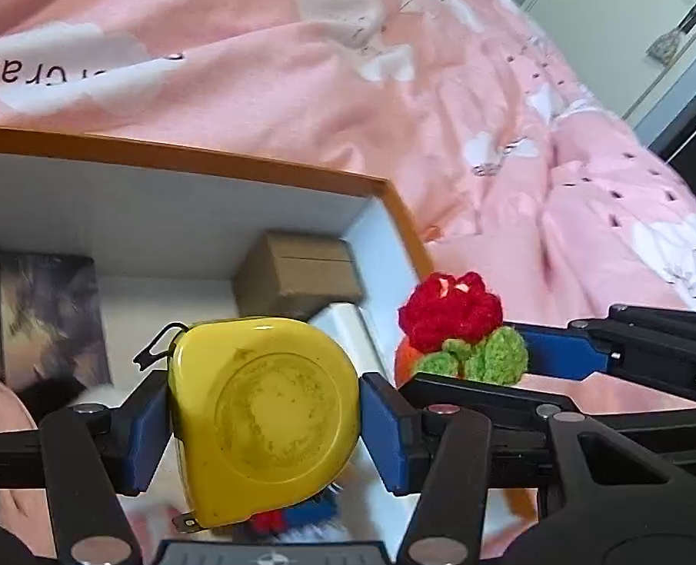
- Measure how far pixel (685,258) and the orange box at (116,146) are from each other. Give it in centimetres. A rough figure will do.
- 51 cm
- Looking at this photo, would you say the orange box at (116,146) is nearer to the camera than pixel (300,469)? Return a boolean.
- false
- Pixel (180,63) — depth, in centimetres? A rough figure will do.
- 39 cm
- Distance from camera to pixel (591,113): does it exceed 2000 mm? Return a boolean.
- false
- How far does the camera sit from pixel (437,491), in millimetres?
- 80 mm
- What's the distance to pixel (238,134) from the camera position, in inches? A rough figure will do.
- 16 in
